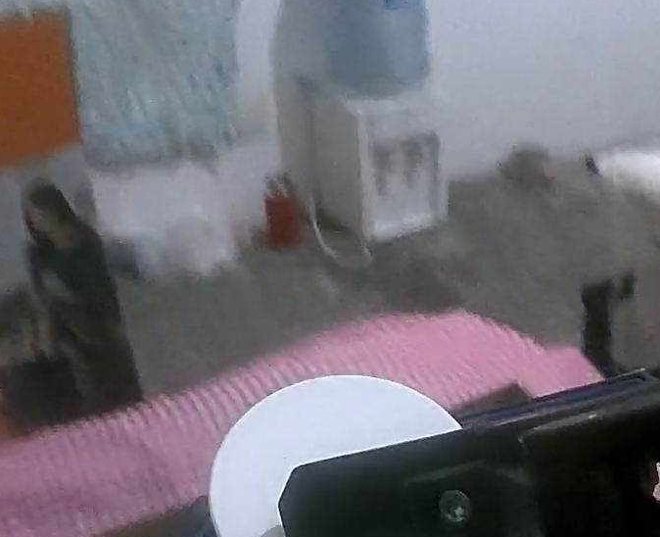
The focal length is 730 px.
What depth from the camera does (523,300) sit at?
1.535 meters

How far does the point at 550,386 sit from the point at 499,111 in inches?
66.36

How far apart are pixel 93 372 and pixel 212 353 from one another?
0.314 meters

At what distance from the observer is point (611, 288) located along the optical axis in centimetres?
84.5

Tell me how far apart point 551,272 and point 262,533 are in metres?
1.615

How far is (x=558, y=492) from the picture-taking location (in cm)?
6.9

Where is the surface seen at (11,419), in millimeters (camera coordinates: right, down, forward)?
(-529, 240, 1119)

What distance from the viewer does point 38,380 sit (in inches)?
44.30

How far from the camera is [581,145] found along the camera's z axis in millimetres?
2253

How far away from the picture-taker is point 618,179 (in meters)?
0.756

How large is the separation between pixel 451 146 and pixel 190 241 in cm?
79.7

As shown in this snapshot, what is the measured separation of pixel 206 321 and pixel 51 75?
0.710 metres

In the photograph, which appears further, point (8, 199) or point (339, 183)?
point (339, 183)

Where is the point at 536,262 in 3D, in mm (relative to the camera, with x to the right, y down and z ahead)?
(483, -20, 1685)

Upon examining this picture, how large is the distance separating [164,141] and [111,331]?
68.6cm

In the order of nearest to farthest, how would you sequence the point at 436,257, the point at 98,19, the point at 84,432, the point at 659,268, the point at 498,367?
the point at 84,432
the point at 498,367
the point at 659,268
the point at 98,19
the point at 436,257

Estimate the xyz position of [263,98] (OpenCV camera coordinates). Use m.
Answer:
(-0.164, -0.424, 1.794)

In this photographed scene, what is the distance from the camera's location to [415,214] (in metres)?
1.853

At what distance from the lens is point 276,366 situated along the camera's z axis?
1.831ft

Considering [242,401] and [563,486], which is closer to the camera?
[563,486]

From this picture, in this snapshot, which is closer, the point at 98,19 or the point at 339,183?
the point at 98,19

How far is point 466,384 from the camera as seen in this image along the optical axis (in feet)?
1.736

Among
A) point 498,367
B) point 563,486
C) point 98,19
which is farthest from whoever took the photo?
point 98,19
